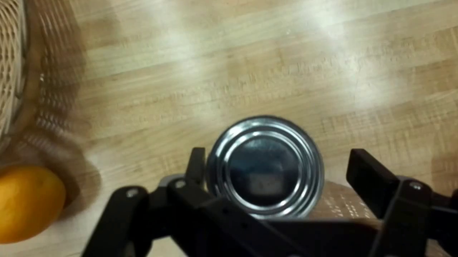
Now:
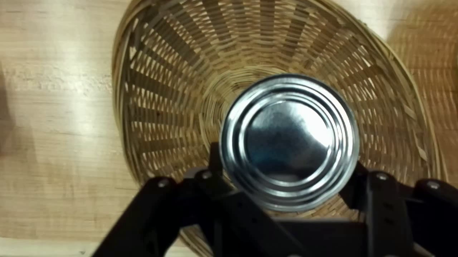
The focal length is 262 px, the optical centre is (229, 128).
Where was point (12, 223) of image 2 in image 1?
out of view
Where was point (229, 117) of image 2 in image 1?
moved
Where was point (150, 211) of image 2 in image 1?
on the gripper
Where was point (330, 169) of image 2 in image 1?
moved
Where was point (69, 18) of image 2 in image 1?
hidden
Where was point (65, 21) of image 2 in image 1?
hidden
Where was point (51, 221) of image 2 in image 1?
out of view
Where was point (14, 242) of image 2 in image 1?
out of view
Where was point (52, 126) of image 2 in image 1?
out of view
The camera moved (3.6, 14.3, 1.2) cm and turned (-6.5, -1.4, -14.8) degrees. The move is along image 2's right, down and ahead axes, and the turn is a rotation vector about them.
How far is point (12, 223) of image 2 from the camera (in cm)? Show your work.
Match in image 1: out of view, so can't triangulate
Depth by eye ~ 24.5 cm
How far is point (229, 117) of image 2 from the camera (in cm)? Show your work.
Match in image 1: it moved, so can't triangulate
Depth by eye ~ 12.4 cm
